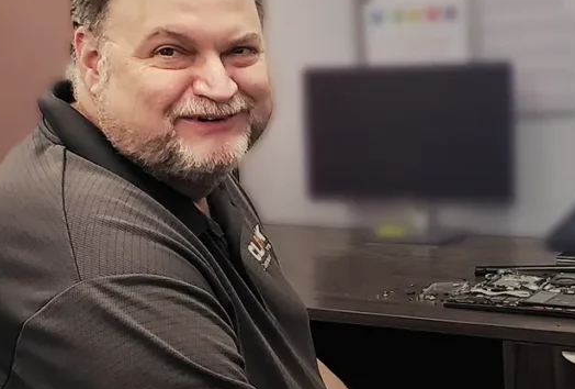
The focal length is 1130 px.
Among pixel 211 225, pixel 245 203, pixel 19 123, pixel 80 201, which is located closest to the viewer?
pixel 80 201

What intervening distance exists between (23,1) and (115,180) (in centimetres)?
122

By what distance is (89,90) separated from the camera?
4.26 ft

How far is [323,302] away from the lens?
6.67 ft

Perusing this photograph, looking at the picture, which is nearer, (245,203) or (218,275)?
(218,275)

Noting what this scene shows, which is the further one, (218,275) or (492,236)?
(492,236)

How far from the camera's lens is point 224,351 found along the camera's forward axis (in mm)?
1084

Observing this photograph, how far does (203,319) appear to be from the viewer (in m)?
1.10

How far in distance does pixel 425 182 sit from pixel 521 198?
0.71 feet

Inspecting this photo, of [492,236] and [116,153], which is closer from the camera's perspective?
[116,153]

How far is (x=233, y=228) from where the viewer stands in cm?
139

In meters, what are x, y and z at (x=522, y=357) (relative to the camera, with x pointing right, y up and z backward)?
(0.38, -0.26, -1.83)

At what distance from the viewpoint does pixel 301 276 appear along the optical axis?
2.26 meters

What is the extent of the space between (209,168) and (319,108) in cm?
141

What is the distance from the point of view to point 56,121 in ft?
4.08

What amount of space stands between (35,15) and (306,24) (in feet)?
2.38

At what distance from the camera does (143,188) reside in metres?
1.24

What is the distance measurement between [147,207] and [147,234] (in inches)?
2.0

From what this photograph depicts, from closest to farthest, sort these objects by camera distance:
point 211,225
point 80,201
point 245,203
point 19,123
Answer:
point 80,201 < point 211,225 < point 245,203 < point 19,123

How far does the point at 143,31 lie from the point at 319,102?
4.77 ft

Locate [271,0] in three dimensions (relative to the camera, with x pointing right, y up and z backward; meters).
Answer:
(-0.04, 0.48, -2.83)

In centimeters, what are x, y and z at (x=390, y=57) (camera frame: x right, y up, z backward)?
(24, 32, -265)

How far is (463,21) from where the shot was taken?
255 cm
